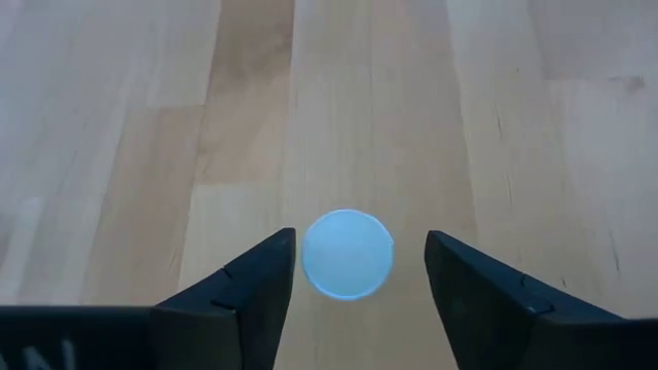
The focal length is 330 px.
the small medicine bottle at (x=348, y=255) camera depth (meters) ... 0.093
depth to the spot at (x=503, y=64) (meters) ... 0.184
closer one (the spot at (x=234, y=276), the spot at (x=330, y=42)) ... spot at (x=234, y=276)
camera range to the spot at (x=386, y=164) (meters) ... 0.169
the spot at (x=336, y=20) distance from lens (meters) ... 0.204
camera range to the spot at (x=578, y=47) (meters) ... 0.183
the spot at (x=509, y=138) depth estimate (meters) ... 0.169
